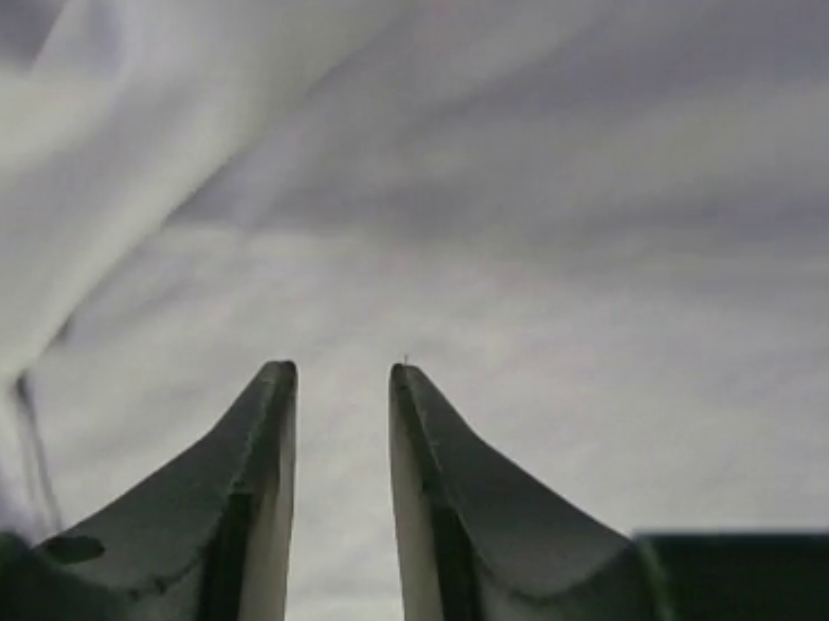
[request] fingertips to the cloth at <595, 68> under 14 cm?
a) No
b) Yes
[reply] b) Yes
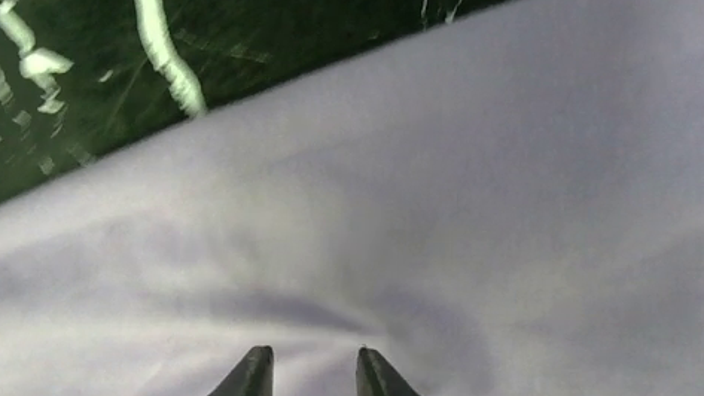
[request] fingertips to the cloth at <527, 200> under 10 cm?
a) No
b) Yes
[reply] b) Yes
